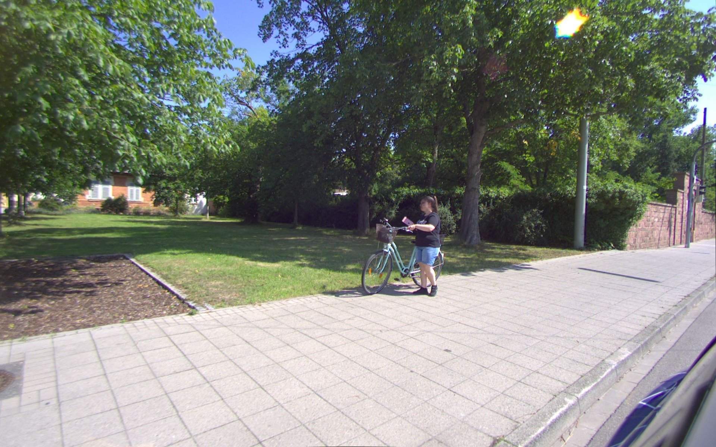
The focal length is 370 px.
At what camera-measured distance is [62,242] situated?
1120cm

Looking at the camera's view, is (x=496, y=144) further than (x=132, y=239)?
Yes

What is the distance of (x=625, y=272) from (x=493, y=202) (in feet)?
26.0

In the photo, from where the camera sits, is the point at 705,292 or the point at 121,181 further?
the point at 121,181

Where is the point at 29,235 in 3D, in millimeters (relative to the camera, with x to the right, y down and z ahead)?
(-11730, 573, 13415)

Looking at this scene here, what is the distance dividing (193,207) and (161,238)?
38755 millimetres

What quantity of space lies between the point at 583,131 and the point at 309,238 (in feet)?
36.6

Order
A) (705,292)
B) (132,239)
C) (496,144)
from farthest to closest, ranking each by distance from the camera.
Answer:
(496,144)
(132,239)
(705,292)

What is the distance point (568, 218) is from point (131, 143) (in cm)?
1537

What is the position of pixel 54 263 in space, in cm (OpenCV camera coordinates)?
(-632, 91, 783)

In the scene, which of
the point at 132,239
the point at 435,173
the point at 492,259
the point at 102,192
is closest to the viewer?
the point at 492,259

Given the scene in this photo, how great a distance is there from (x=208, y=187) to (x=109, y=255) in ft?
49.2

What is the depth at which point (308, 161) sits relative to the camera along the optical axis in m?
17.5

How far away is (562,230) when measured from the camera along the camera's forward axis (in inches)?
608

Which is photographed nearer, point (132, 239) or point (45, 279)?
point (45, 279)

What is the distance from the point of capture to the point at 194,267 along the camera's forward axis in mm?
7279

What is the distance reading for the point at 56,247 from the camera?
9.97m

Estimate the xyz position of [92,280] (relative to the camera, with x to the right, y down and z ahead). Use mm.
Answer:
(-4556, 1027, 6470)

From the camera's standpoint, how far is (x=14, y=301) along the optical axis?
197 inches

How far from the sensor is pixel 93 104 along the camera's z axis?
4437 mm

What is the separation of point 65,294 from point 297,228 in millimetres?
16394

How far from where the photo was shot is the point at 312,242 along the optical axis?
1299 cm

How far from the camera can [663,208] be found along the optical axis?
1742 cm
